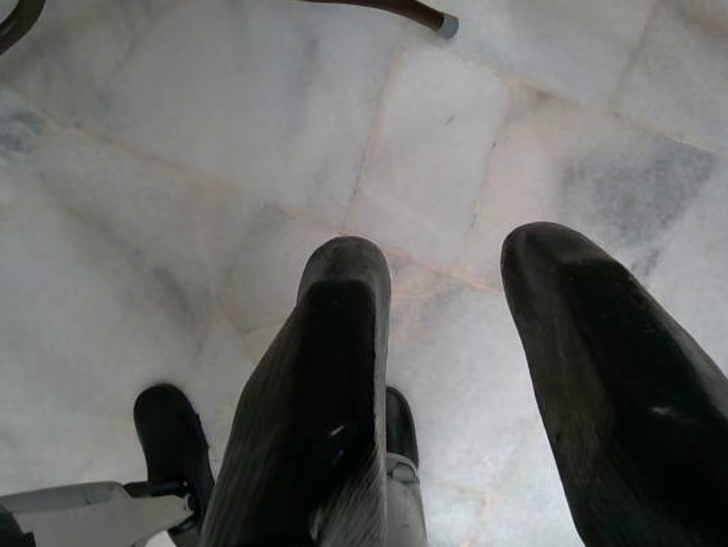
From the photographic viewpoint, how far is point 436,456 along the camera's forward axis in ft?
2.09

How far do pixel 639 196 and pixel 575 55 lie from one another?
19.4 centimetres

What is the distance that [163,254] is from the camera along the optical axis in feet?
2.24

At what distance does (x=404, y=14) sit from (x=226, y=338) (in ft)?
1.43

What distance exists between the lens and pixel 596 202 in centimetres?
63.6

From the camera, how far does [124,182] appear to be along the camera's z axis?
0.70m

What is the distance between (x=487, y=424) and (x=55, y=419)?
1.737ft

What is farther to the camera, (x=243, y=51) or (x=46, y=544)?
(x=243, y=51)

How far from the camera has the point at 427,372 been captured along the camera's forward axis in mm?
642

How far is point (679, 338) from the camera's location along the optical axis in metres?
0.06

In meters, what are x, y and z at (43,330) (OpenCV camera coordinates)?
(-0.401, 0.071, 0.695)

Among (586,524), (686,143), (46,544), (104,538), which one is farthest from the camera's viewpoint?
(686,143)

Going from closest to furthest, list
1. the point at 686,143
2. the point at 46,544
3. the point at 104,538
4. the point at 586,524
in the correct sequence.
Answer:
the point at 586,524 < the point at 46,544 < the point at 104,538 < the point at 686,143

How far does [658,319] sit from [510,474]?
625 millimetres

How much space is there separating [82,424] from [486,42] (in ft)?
2.27

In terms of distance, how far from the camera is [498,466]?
63.0 cm

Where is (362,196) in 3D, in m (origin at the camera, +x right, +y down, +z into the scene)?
(0.000, -0.094, 0.663)

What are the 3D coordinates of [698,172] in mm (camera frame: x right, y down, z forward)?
(409, -123, 627)

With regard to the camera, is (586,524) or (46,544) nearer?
(586,524)

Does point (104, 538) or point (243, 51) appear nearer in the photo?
point (104, 538)

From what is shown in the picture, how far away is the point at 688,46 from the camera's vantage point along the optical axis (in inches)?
25.06

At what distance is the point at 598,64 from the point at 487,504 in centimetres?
55.2

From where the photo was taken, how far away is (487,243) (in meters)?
0.64
